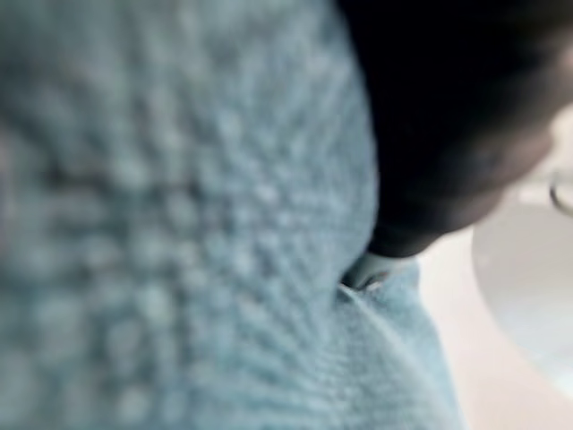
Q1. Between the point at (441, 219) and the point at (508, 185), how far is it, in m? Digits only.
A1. 0.015

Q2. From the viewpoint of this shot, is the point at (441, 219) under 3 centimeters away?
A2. Nope.

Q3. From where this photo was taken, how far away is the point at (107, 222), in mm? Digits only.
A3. 37

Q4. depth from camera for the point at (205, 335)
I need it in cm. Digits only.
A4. 4.2

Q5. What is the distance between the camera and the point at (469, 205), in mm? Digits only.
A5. 66

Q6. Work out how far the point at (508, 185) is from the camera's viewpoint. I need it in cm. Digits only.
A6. 6.4

